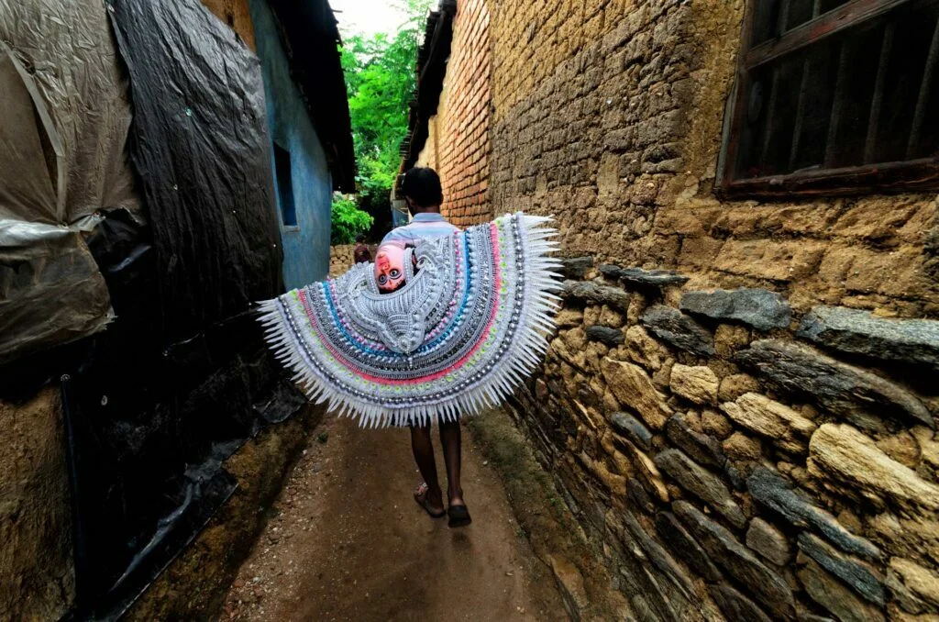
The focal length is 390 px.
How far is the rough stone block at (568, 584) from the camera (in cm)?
180.6
